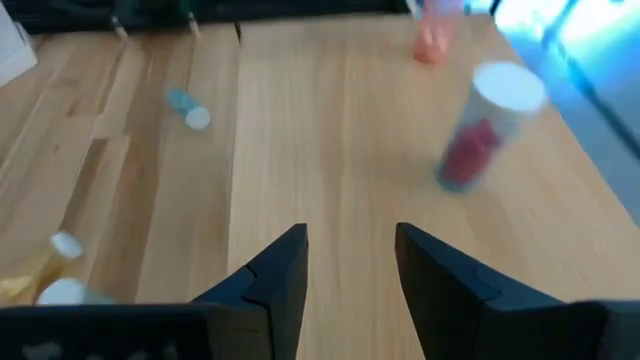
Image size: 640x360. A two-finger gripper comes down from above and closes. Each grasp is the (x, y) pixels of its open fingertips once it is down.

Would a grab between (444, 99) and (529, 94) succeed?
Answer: No

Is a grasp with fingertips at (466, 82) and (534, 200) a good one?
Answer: Yes

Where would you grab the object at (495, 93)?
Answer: [[434, 132], [524, 136]]

